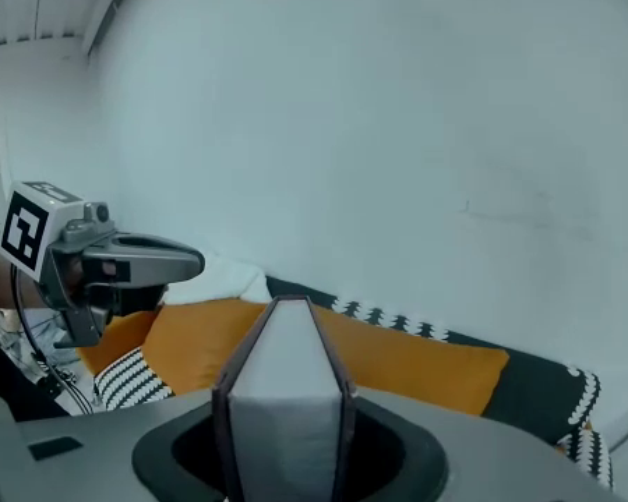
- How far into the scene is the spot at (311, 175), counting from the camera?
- 53.9 cm.
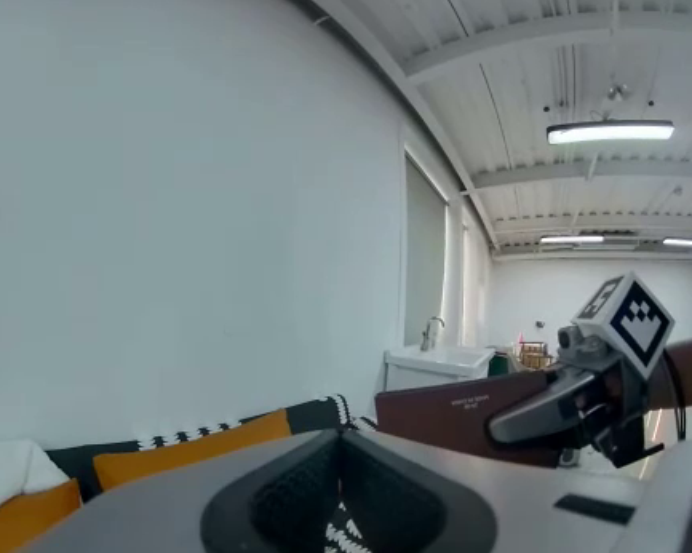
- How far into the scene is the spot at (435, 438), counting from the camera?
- 17.5 cm.
